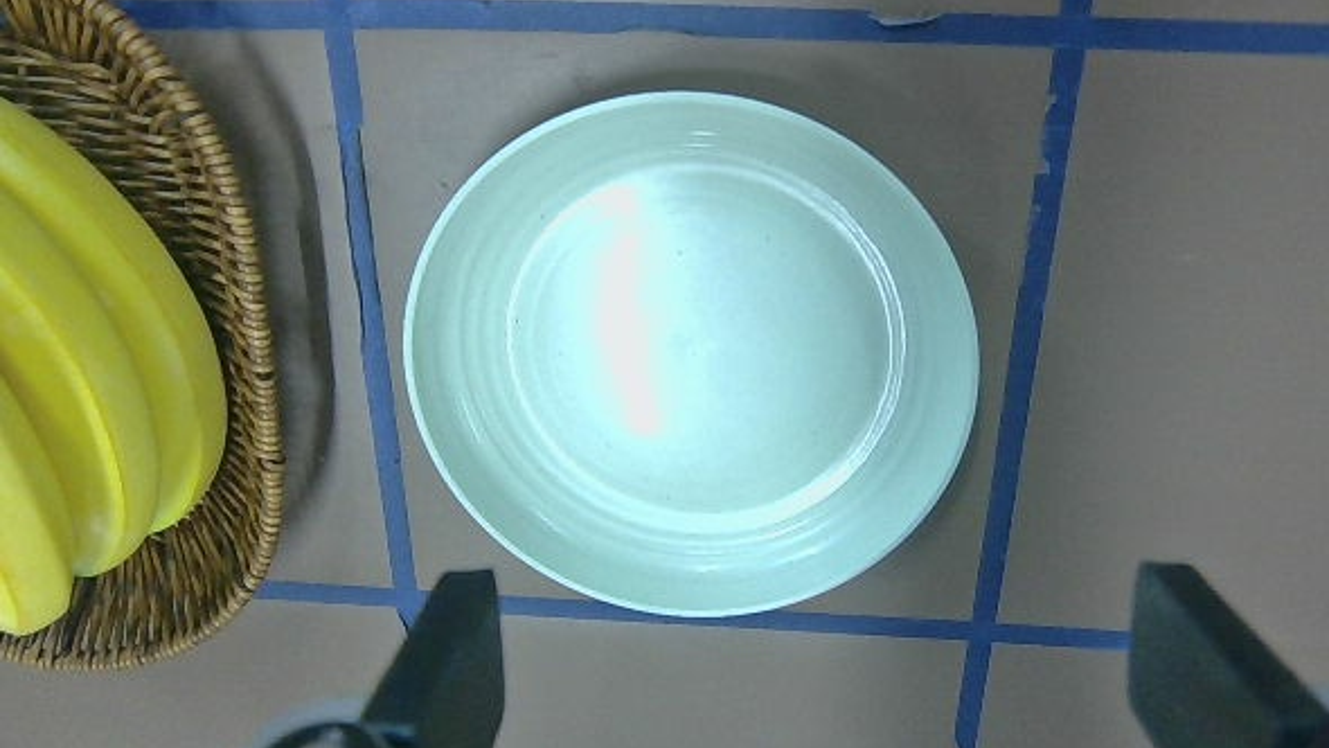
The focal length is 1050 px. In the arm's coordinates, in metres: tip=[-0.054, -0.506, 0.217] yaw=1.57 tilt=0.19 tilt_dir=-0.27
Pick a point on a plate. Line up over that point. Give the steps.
Plate: pixel (692, 325)
Spot straight below the gripper: (816, 215)
Offset right in the picture ≈ -0.044 m
Offset up in the picture ≈ -0.041 m
Picture right, in the arm's axes = (cos(yaw), sin(yaw)) = (cos(1.57), sin(1.57)) = (0.001, 1.000)
Picture up, in the arm's axes = (-sin(yaw), cos(yaw)) = (-1.000, 0.001)
Move = offset right · picture right + offset up · picture up = -0.044 · (0.001, 1.000) + (-0.041) · (-1.000, 0.001) = (0.041, -0.044) m
Target = tip + move = (-0.054, -0.506) + (0.041, -0.044) = (-0.013, -0.550) m
Distance to move = √(0.041² + (-0.044)²) = 0.060 m
Lined up before the move (within 0.02 m)? 0.060 ≥ 0.02, so no
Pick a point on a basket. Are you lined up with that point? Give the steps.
Basket: pixel (77, 66)
Spot straight below the gripper: (816, 215)
Offset right in the picture ≈ -0.242 m
Offset up in the picture ≈ 0.053 m
Picture right, in the arm's axes = (cos(yaw), sin(yaw)) = (cos(1.57), sin(1.57)) = (0.001, 1.000)
Picture up, in the arm's axes = (-sin(yaw), cos(yaw)) = (-1.000, 0.001)
Move = offset right · picture right + offset up · picture up = -0.242 · (0.001, 1.000) + 0.053 · (-1.000, 0.001) = (-0.053, -0.242) m
Target = tip + move = (-0.054, -0.506) + (-0.053, -0.242) = (-0.107, -0.748) m
Distance to move = √((-0.053)² + (-0.242)²) = 0.248 m
Lined up (within 0.02 m)? 0.248 ≥ 0.02, so no
